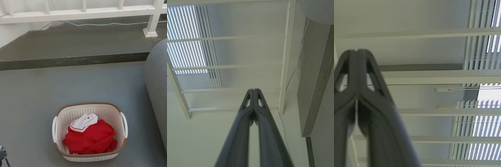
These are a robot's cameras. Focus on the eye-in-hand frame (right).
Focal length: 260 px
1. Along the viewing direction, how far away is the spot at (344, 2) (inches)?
39 in
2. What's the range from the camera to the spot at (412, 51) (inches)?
46 in
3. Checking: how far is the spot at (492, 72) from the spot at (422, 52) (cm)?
28 cm
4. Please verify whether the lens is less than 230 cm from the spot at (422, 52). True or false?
true
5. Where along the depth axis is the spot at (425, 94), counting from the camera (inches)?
48 in
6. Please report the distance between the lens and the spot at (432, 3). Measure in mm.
1054 mm
